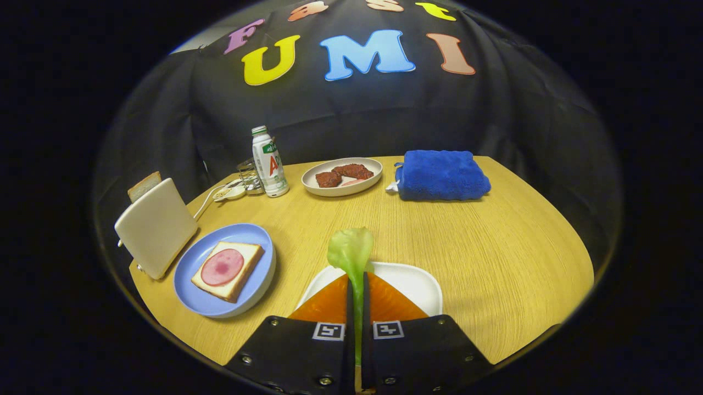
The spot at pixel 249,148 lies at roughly 72.7cm from the camera.
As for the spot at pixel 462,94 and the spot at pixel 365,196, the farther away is the spot at pixel 462,94.
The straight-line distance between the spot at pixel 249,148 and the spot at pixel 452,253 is 92.1cm.
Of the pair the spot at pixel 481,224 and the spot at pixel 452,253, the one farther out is the spot at pixel 481,224.
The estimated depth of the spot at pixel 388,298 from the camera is 10.0cm.
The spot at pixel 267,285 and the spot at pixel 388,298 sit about 15.3cm from each other.
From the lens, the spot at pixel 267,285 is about 17.4cm away.
